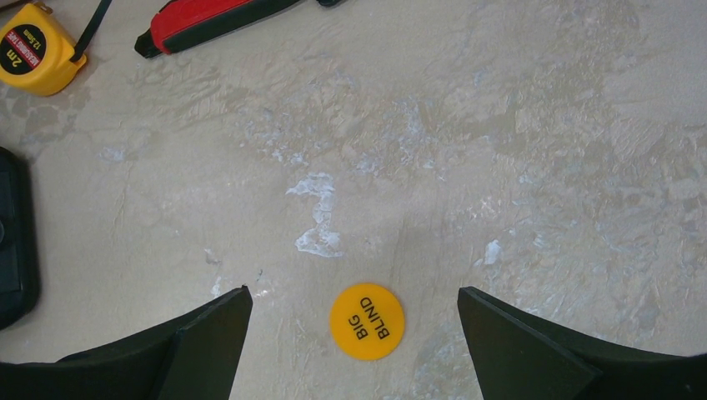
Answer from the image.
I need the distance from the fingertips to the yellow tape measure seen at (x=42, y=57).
0.296 m.
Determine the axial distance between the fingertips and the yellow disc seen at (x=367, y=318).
0.040 m.
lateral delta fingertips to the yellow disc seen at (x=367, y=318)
Right: 0.008 m.
